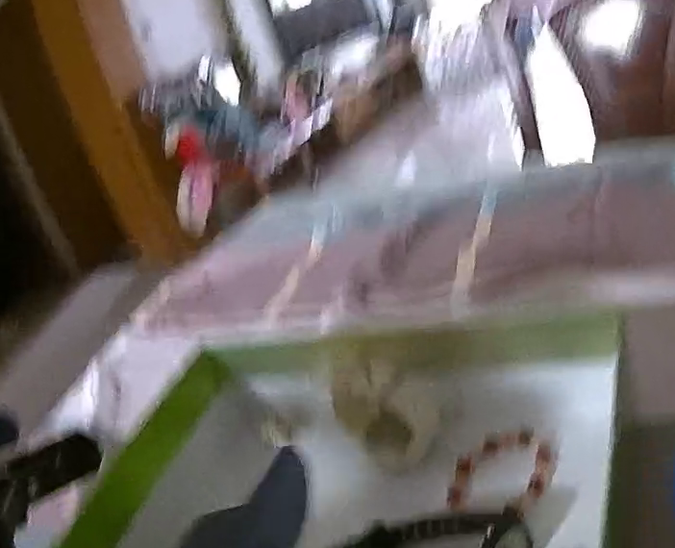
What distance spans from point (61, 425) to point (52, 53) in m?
3.12

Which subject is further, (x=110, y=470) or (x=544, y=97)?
(x=544, y=97)

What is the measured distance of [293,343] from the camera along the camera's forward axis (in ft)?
1.21

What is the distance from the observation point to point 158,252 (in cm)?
346.9

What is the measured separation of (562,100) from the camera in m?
0.87

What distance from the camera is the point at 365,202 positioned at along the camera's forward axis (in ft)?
2.36

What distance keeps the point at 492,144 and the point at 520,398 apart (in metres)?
3.12

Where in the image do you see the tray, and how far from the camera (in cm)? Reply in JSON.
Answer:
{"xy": [120, 501], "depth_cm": 31.8}

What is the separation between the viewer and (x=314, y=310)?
0.54 metres

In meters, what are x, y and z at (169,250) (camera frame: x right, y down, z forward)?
(-1.003, -0.142, 3.417)

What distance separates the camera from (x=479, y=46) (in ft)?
14.73

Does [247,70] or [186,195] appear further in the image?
[247,70]

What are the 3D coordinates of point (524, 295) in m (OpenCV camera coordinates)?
(0.138, 0.016, 0.423)

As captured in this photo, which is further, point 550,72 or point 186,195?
point 186,195

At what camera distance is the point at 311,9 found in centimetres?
450.5

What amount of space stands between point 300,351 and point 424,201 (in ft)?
1.10

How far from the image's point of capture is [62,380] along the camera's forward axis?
2766 millimetres

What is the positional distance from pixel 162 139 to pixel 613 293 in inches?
127.15
